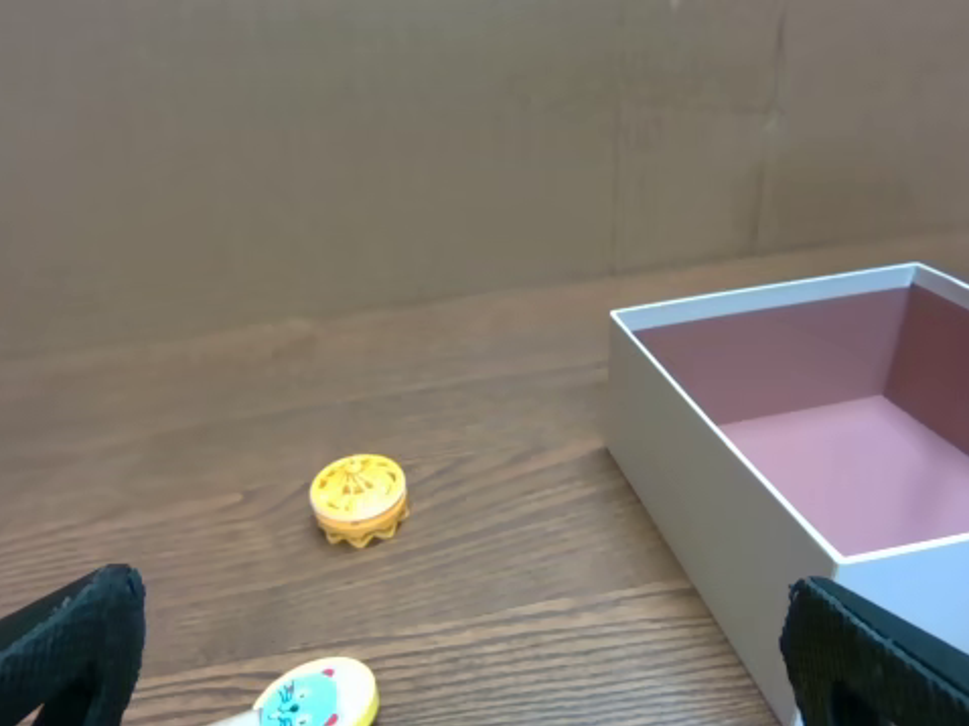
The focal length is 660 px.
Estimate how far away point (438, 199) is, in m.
0.569
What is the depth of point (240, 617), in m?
0.310
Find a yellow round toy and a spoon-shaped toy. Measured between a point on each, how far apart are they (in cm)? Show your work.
Yellow round toy: at (357, 497), depth ≈ 34.2 cm
Spoon-shaped toy: at (315, 698), depth ≈ 25.2 cm
Difference across the image ≈ 6.0 cm
Depth difference = 34.2 − 25.2 = 9.0 cm
Total distance = √(difference across the image² + depth difference²) = √(6.0² + 9.0²) = 10.8 cm
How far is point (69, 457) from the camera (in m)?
0.438
